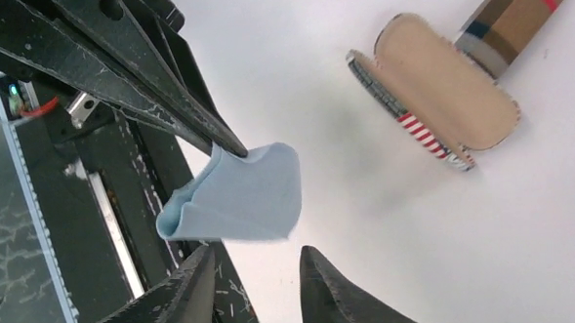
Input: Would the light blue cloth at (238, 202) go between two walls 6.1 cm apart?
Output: yep
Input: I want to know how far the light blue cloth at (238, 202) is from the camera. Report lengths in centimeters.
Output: 18.8
